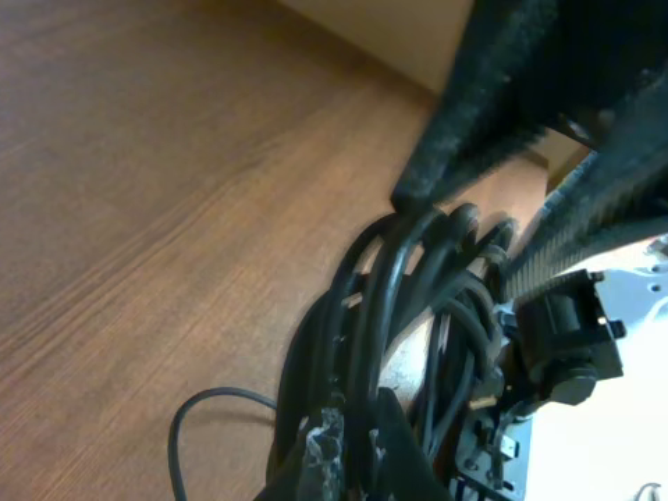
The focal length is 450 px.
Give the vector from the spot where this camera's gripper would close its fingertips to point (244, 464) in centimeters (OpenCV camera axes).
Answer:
(-7.4, 12.9, 25.4)

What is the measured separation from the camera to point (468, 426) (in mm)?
392

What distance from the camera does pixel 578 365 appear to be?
326mm

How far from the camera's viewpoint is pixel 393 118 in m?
0.74

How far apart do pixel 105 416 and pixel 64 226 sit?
184 millimetres

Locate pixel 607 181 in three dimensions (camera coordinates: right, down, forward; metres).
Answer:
(0.063, -0.016, 0.099)

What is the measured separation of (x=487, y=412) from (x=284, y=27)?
71.5 centimetres

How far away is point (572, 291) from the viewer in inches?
13.42

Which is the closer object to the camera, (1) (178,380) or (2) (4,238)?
(1) (178,380)

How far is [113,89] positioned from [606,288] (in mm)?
572

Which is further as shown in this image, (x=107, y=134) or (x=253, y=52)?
(x=253, y=52)

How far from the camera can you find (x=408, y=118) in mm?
752

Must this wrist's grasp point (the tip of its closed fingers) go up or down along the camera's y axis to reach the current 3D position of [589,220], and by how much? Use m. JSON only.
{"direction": "up", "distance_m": 0.042}

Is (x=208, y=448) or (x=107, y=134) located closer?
(x=208, y=448)

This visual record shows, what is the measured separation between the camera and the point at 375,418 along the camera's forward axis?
7.8cm

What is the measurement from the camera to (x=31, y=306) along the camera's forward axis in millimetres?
373

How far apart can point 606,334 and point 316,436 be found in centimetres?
31.5

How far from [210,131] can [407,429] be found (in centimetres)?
55.3

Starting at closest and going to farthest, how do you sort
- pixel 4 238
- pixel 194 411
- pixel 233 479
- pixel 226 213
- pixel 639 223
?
pixel 639 223 → pixel 233 479 → pixel 194 411 → pixel 4 238 → pixel 226 213

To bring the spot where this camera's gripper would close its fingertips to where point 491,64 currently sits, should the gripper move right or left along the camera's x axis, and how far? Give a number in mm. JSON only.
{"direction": "right", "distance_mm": 38}

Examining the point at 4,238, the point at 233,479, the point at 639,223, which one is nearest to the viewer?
the point at 639,223

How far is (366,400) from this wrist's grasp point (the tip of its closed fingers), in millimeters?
11

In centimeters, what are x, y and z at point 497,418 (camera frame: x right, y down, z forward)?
(15.0, 15.4, 40.2)

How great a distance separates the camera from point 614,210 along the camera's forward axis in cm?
11.5

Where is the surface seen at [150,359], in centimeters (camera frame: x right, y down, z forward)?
(-14.7, 8.9, 37.6)

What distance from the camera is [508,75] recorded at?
0.431 feet

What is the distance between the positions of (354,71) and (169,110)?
1.157 feet
